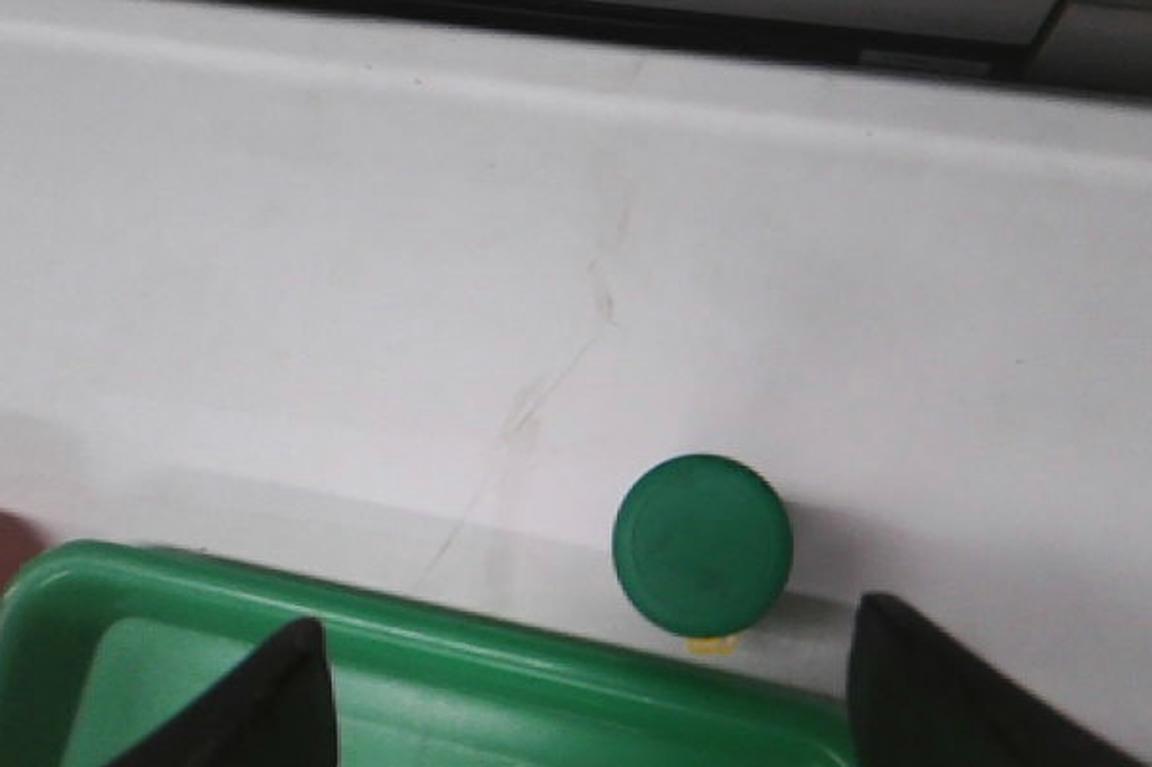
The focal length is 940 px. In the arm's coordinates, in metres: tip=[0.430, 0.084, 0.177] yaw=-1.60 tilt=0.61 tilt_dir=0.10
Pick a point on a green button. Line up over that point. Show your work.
Green button: pixel (704, 528)
Spot straight below the gripper: (647, 666)
Offset right in the picture ~ 0.015 m
Offset up in the picture ~ 0.029 m
Picture right, in the arm's axes = (cos(yaw), sin(yaw)) = (cos(-1.60), sin(-1.60)) = (-0.029, -1.000)
Picture up, in the arm's axes = (-sin(yaw), cos(yaw)) = (1.000, -0.029)
Move = offset right * picture right + offset up * picture up = 0.015 * (-0.029, -1.000) + 0.029 * (1.000, -0.029) = (0.029, -0.016) m
Goal = tip + move = (0.430, 0.084) + (0.029, -0.016) = (0.459, 0.068) m
Length of the move = sqrt(0.029**2 + (-0.016)**2) = 0.033 m
Lined up before moving (within 0.02 m)? 0.033 >= 0.02, so no
